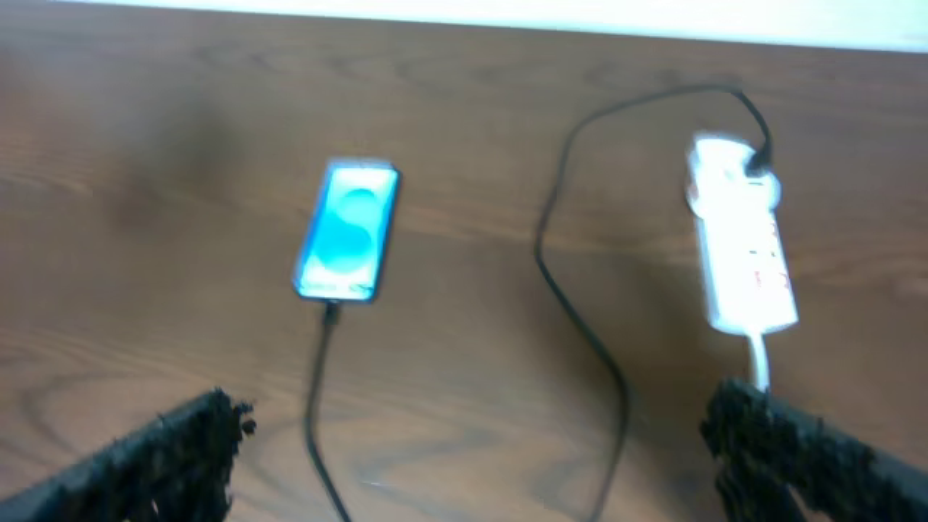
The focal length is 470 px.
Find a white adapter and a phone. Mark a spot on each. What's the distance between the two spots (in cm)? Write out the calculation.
White adapter: pixel (732, 197), depth ~ 41.5 cm
Phone: pixel (340, 261), depth ~ 44.7 cm
Offset across the image ~ 36.0 cm
Depth offset = 44.7 - 41.5 = 3.2 cm
Straight-line distance = sqrt(offset across the image**2 + depth offset**2) = sqrt(36.0**2 + 3.2**2) = 36.1 cm
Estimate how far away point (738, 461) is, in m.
0.078
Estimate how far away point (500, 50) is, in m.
0.604
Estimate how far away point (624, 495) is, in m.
0.348
